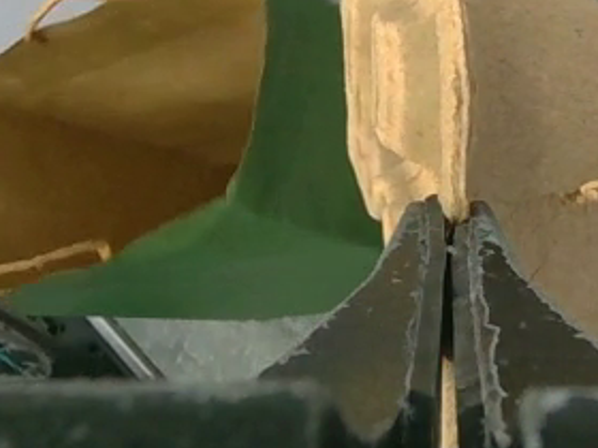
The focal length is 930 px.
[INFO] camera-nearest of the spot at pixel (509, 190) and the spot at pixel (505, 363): spot at pixel (505, 363)
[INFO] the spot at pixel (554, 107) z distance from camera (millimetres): 147
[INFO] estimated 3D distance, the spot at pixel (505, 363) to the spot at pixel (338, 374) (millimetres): 15
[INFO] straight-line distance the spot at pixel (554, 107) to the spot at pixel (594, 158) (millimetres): 15
